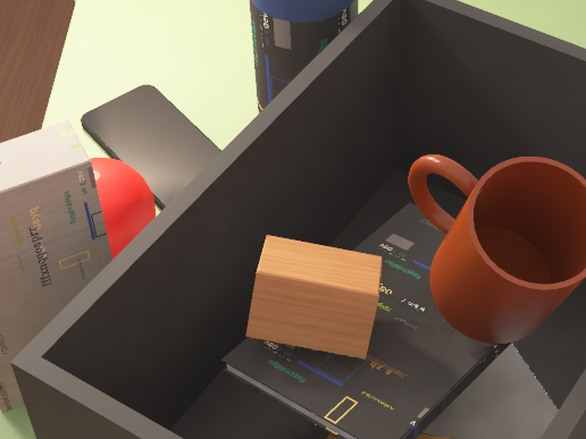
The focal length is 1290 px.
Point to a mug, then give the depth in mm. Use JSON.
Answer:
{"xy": [519, 235], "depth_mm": 755}

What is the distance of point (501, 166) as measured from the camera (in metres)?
0.668

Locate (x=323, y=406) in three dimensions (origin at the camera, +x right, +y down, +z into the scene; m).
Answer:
(0.017, 0.103, 0.709)

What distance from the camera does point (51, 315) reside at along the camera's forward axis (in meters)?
0.806

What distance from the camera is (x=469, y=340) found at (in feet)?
2.417

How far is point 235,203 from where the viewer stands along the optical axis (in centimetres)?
78.2

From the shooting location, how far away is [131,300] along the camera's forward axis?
72.1 centimetres

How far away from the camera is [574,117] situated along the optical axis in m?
0.843

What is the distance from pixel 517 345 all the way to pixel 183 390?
226mm

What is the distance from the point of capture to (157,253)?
725mm

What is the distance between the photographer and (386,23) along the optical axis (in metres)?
0.862

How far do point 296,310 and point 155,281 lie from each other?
0.086 metres

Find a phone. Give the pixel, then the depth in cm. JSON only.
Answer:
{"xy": [151, 140], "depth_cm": 100.8}

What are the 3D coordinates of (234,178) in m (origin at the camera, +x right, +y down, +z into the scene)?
(-0.035, -0.024, 0.768)

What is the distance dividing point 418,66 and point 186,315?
25.0cm
